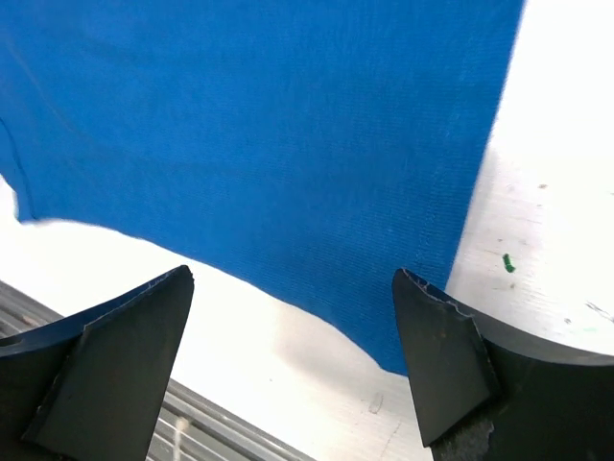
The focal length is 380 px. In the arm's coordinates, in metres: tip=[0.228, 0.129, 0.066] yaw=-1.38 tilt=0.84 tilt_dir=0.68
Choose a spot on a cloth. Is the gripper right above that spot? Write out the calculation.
Cloth: pixel (293, 143)
Spot straight below the gripper: (341, 253)
Gap right in the picture ≈ -0.028 m
Gap up in the picture ≈ 0.056 m
Picture right, in the arm's axes = (cos(yaw), sin(yaw)) = (cos(-1.38), sin(-1.38)) = (0.190, -0.982)
Picture up, in the arm's axes = (-sin(yaw), cos(yaw)) = (0.982, 0.190)
Move = gap right × picture right + gap up × picture up = -0.028 × (0.190, -0.982) + 0.056 × (0.982, 0.190) = (0.050, 0.038) m
Target = tip + move = (0.228, 0.129) + (0.050, 0.038) = (0.278, 0.167) m
Distance to move = √(0.050² + 0.038²) = 0.063 m
Lined up (within 0.02 m)? 0.063 ≥ 0.02, so no
